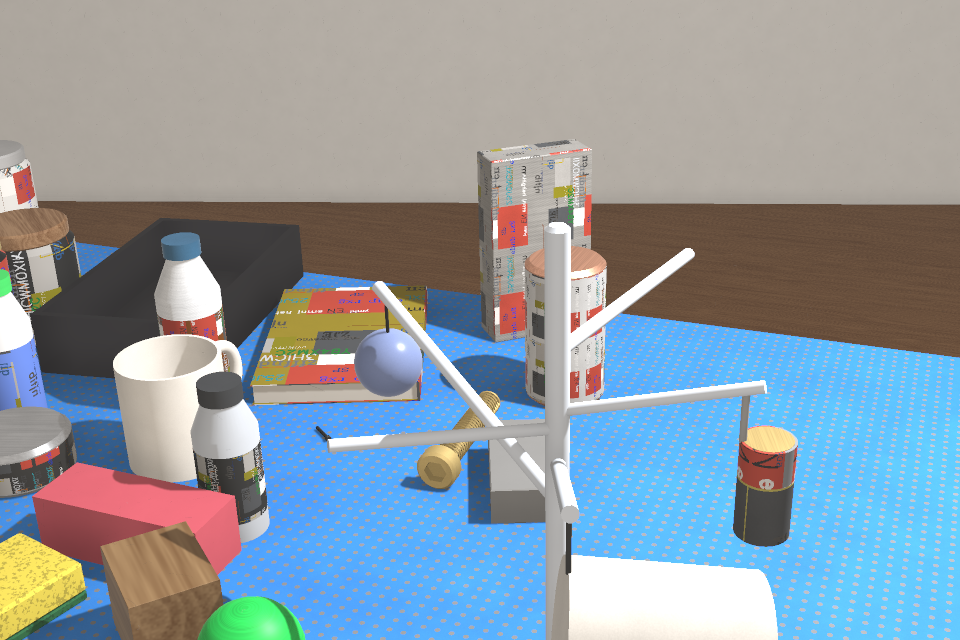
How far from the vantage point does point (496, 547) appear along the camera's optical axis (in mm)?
821

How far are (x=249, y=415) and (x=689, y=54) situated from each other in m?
3.02

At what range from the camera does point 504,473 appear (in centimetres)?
85.4

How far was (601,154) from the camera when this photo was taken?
3.75m

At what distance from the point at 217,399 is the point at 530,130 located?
302.7 centimetres

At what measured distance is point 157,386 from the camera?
2.868 feet

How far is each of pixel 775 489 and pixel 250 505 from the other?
16.02 inches

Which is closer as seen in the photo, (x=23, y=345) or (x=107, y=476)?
(x=107, y=476)

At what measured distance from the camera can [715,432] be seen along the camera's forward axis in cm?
95.5

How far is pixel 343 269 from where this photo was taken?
3.36 m

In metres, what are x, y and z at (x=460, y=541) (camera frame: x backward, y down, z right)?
(-0.828, 0.152, -0.013)

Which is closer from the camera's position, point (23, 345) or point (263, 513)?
point (263, 513)

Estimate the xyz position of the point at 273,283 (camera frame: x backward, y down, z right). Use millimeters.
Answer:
(-1195, -36, -204)

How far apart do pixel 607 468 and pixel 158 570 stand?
1.150 feet

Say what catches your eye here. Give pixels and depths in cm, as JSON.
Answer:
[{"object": "book", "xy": [328, 345], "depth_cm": 107.5}, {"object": "box", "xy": [521, 217], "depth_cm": 107.4}]

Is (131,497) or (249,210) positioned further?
(249,210)

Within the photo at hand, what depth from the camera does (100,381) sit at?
1064mm

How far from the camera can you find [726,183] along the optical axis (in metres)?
3.75
